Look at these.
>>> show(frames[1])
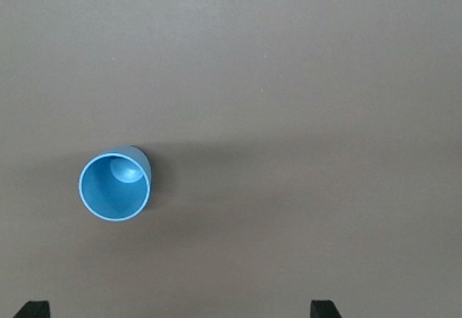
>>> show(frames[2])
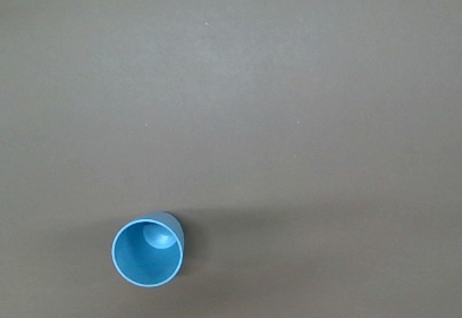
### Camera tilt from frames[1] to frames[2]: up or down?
up

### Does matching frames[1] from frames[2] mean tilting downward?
yes

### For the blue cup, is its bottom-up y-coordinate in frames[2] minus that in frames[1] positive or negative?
negative

